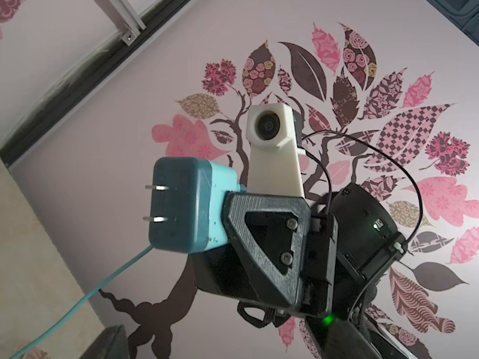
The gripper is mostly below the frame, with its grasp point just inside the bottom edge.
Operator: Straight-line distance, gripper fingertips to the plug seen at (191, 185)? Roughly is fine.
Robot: about 67 mm
